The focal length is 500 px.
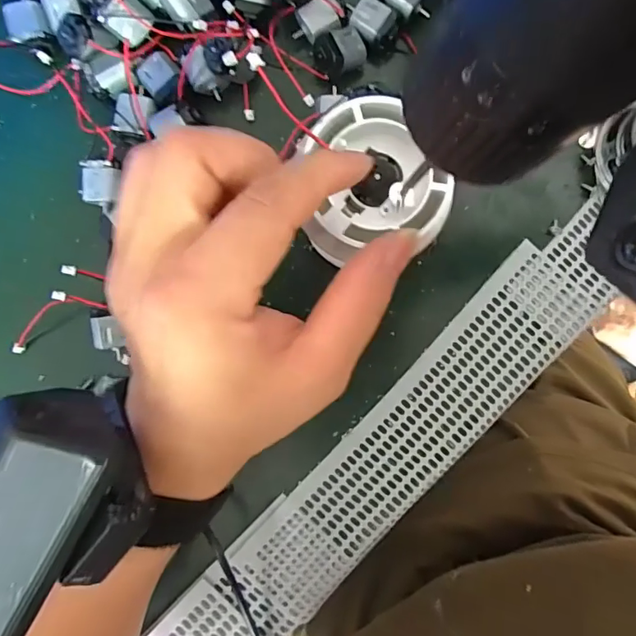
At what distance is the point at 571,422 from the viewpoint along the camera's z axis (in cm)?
33.8

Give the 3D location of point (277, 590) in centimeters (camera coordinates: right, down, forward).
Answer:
(-1.9, 14.0, 26.8)

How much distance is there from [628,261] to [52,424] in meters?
0.14

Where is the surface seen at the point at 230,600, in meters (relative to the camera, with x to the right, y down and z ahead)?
(-0.043, 0.145, 0.271)

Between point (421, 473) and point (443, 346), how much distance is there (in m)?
0.07

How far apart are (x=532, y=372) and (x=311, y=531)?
0.14 meters

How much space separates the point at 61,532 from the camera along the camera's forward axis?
145 mm

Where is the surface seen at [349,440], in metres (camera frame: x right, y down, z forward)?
(0.019, 0.064, 0.264)

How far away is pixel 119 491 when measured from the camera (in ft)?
0.50

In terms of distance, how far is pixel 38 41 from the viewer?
0.25 metres

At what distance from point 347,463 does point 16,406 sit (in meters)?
0.17

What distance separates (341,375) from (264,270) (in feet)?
0.14

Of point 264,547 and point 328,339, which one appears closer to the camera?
point 328,339

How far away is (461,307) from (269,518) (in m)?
0.15

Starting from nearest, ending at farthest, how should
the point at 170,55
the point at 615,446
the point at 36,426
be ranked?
1. the point at 36,426
2. the point at 170,55
3. the point at 615,446

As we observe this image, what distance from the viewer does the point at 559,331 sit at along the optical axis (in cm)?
24.9

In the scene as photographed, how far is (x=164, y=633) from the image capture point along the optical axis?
27.2cm

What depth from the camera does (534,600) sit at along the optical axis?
18.8cm

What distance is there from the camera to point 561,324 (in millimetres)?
249

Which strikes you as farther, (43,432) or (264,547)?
(264,547)

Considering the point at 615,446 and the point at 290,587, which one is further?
the point at 615,446

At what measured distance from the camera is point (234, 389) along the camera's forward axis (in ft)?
0.49

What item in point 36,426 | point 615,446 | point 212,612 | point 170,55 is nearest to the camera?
point 36,426
